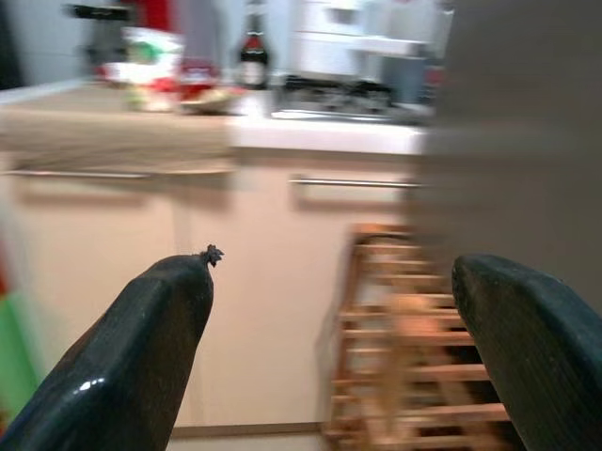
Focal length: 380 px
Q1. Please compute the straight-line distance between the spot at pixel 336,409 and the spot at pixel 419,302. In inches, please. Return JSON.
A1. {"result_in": 19.8}

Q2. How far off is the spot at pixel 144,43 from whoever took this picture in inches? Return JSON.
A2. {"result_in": 22.5}

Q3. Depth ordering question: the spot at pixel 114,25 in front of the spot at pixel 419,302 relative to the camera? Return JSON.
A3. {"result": false}

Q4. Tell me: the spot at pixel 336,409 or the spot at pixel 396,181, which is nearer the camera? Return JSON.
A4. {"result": "spot at pixel 396,181"}

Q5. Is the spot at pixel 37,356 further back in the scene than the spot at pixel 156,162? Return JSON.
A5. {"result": true}

